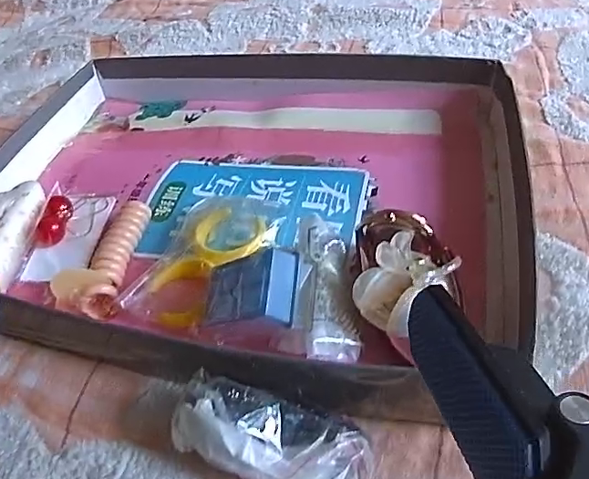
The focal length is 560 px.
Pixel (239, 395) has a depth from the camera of 7.7 inches.
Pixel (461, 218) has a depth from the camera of 11.2 inches.
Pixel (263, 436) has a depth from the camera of 7.5 inches.
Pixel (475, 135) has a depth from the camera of 13.1 inches.
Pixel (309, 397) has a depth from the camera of 8.2 inches.
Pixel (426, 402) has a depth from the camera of 7.8 inches.
